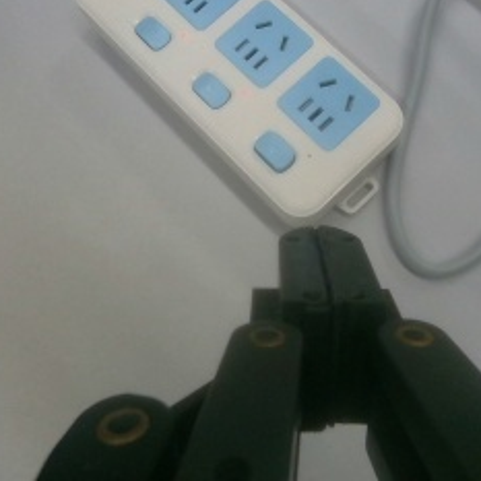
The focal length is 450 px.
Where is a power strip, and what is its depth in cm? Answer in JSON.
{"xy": [294, 114], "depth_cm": 20.0}
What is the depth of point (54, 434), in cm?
20.8
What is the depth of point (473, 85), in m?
0.228
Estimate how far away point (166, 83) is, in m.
0.207
